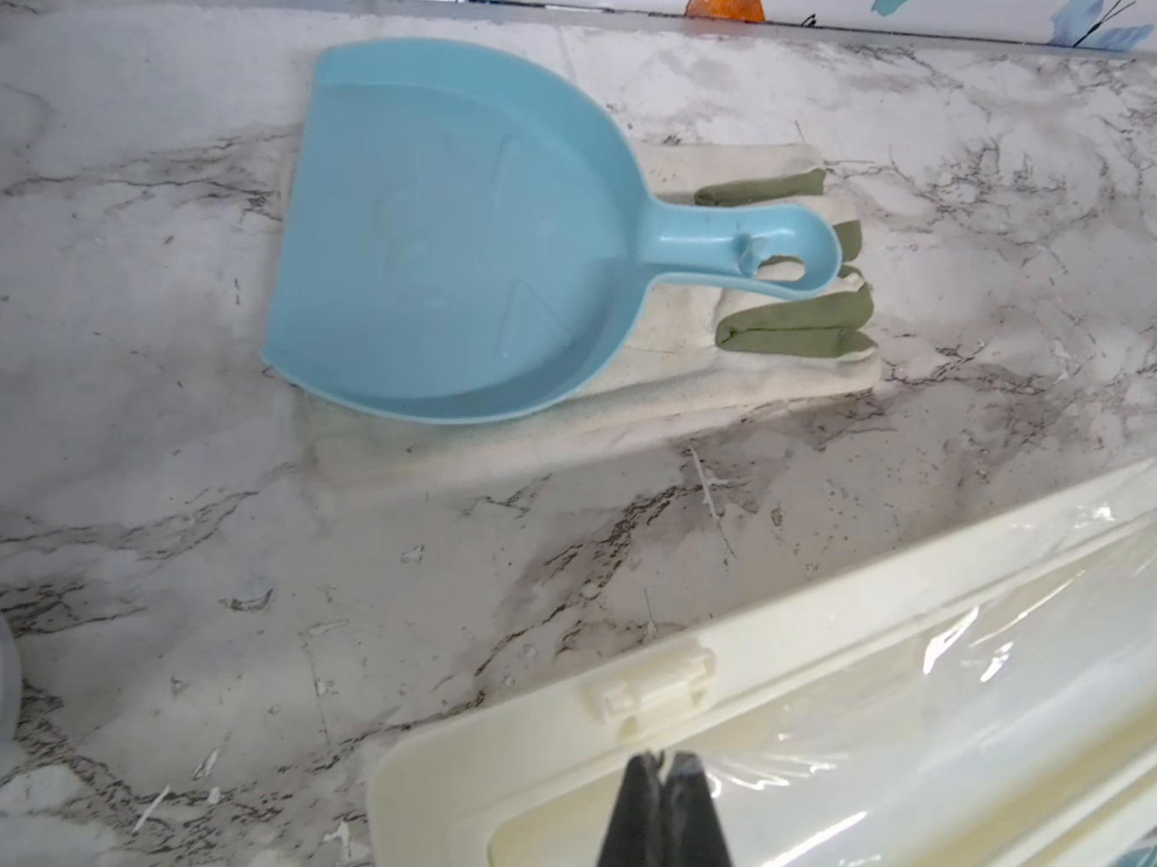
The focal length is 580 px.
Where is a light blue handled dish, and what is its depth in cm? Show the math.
Pixel: (480, 235)
Opposite edges: (527, 412), (592, 101)
Size in the image = √((592 - 527)² + (412 - 101)²) = 318 px
Actual size ≈ 12.4 cm
Depth = focal length × actual size / size in the image = 580 × 12.4 / 318 = 22.6 cm
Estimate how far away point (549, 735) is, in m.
0.121
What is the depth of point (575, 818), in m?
0.131
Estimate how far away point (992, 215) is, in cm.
36.0
